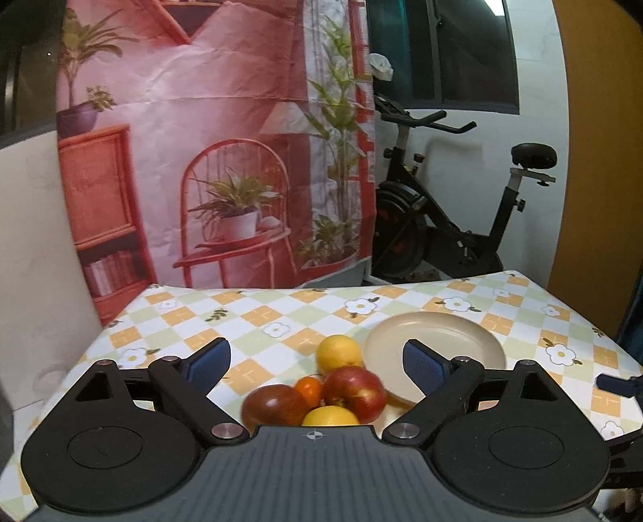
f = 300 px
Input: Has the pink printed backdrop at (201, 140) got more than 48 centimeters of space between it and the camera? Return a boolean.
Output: true
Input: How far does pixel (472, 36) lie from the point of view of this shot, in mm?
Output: 1083 millimeters
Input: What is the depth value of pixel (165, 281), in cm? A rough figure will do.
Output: 84 centimeters
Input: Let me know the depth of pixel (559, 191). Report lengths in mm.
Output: 1021 millimeters
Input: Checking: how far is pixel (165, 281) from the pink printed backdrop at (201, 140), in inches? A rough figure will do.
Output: 17 inches
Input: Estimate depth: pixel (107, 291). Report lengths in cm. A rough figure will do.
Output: 71 centimeters
